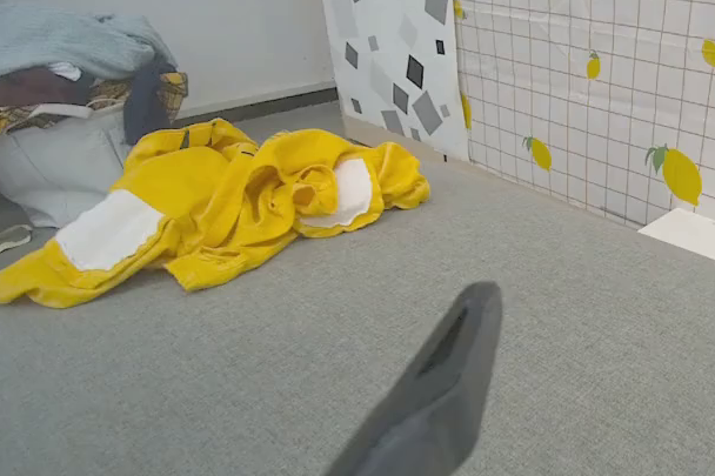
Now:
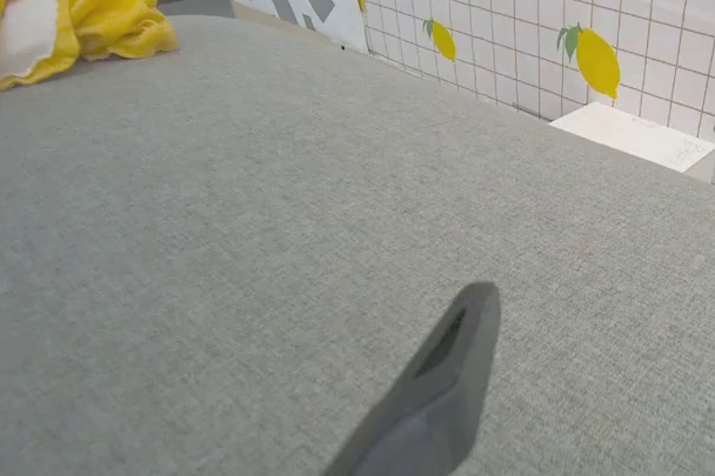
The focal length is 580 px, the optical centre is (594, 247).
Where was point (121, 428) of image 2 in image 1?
[574, 462]
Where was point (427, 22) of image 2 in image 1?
[527, 139]
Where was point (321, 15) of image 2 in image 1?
[428, 129]
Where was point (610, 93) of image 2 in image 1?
[693, 201]
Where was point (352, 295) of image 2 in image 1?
[657, 386]
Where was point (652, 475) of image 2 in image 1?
out of view
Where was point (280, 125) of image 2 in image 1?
[540, 263]
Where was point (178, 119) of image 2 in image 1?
[472, 259]
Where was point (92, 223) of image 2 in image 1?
hidden
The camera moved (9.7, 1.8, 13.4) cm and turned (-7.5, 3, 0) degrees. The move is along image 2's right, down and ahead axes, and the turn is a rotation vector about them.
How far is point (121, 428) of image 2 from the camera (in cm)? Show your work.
Same point in image 1: (574, 462)
Lens distortion: too large to triangulate
Estimated depth ≈ 14.3 cm
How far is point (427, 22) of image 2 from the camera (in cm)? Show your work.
Same point in image 1: (527, 139)
Lens distortion: small
Without the rotation = (527, 139) rotated by (7.5, -3, 0) degrees = (493, 57)
Parallax in x = 493 − 427 = 66 px
Pixels from centre = 493 − 594 = -101 px
Depth = (focal length × move right − pixels from centre × move ahead) ÷ parallax = (580 × 9.7 − (-101) × 13.4) ÷ 66 = (5626 − (-1353.4)) ÷ 66 = 6979.4 ÷ 66 = 105.7 cm
